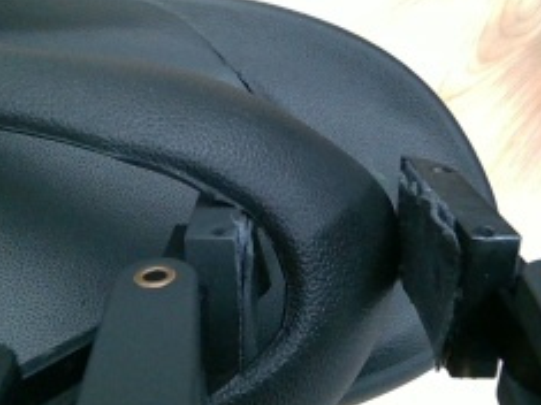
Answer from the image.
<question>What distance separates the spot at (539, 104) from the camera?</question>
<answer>approximately 11.0 inches</answer>
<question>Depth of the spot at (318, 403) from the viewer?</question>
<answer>approximately 3.2 inches</answer>
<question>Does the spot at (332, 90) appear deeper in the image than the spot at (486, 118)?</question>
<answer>no</answer>
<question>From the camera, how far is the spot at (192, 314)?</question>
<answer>approximately 2.5 inches</answer>
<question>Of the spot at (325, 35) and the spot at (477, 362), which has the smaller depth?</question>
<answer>the spot at (477, 362)</answer>
